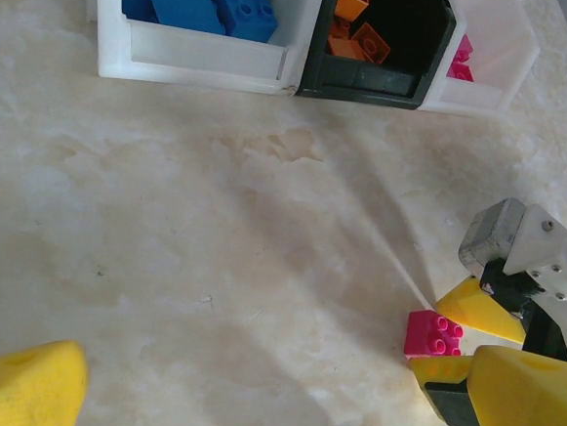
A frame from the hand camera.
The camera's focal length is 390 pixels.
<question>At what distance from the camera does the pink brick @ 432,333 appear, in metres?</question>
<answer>0.260</answer>
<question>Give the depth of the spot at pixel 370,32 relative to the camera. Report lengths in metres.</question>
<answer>0.323</answer>
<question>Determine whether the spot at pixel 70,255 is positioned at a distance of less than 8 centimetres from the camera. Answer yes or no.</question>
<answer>No.</answer>
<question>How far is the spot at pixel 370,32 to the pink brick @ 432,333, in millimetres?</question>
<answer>242</answer>
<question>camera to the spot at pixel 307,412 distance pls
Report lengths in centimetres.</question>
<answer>22.1</answer>
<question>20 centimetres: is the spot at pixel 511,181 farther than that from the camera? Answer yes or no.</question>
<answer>Yes.</answer>
